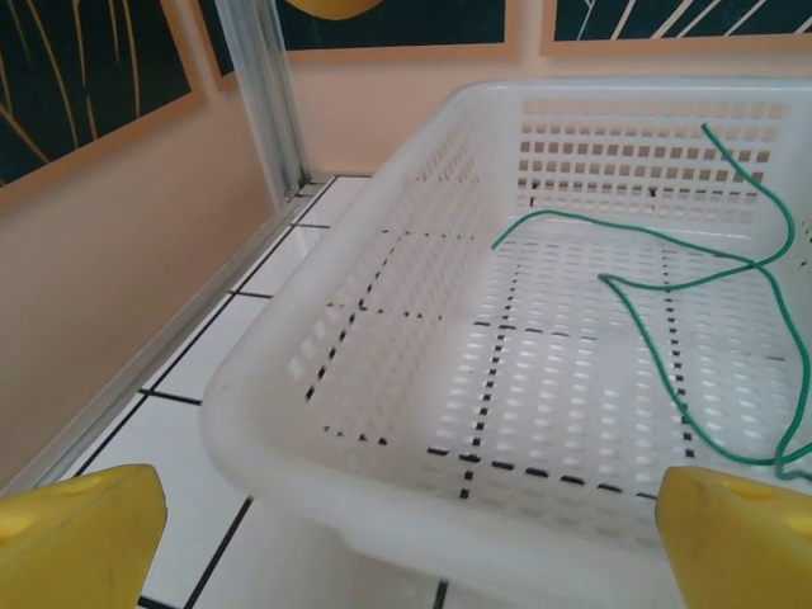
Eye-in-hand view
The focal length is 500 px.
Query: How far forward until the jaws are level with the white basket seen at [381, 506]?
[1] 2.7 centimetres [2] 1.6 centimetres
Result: [2] 1.6 centimetres
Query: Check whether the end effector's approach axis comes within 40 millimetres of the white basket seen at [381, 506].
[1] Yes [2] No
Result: [1] Yes
